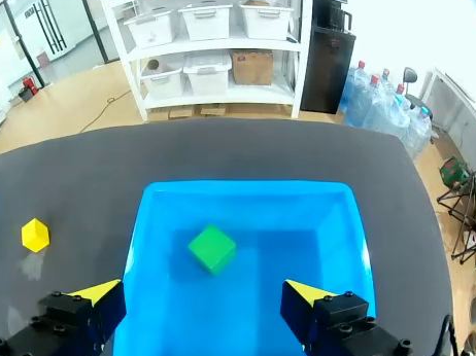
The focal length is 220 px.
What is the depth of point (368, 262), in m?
0.123
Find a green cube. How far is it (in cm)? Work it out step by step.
Location: (210, 248)
Opposite edges: (199, 263), (227, 235)
Span in pixels = sqrt((227 - 199)^2 + (263 - 235)^2) = 40 px
Physical span: about 3.4 cm
Depth = focal length * physical span / span in pixels = 220 * 3.4 / 40 = 18.7 cm
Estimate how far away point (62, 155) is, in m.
0.325
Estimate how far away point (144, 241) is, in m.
0.155
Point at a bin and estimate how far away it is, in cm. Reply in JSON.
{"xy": [236, 337], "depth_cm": 16.4}
